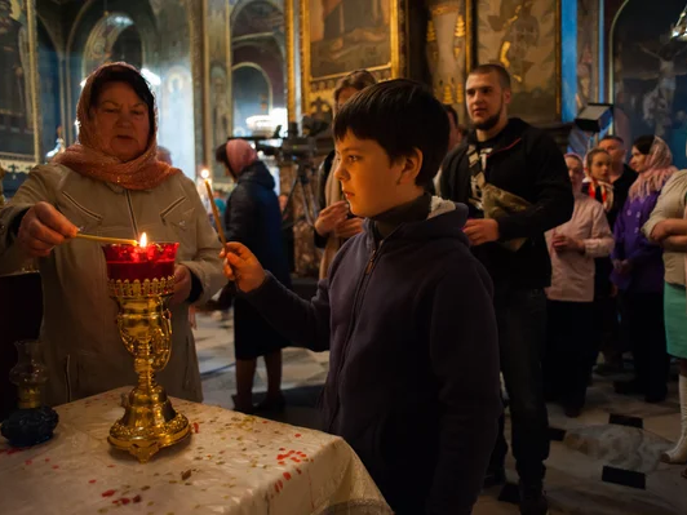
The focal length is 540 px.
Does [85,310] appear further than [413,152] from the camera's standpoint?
Yes

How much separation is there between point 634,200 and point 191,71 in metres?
11.2

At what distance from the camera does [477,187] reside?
2422mm

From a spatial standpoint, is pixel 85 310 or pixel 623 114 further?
pixel 623 114

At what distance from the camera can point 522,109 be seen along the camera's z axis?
639cm

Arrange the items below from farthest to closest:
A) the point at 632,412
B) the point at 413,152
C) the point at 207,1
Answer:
the point at 207,1 → the point at 632,412 → the point at 413,152

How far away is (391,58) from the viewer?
7294 millimetres

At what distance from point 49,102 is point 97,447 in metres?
13.3

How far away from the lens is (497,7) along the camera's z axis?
6639 mm

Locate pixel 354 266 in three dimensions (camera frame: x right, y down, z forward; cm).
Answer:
(3, 2, 136)

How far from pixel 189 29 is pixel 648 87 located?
1138cm

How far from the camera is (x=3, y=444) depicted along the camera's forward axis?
98 cm

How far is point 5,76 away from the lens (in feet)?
9.58

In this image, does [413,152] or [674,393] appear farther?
[674,393]

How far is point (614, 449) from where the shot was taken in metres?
3.08

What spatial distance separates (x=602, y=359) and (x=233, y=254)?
4.79 m

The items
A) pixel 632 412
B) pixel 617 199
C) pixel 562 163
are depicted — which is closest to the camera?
pixel 562 163

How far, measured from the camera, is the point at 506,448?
272 centimetres

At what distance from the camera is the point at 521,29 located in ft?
21.2

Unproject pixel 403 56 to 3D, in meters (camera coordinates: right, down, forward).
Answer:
(0.80, -2.67, 7.22)

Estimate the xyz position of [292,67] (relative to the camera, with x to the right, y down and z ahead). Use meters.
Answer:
(-0.79, -2.93, 8.40)

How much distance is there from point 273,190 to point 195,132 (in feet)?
31.9

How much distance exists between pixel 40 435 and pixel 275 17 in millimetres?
19761
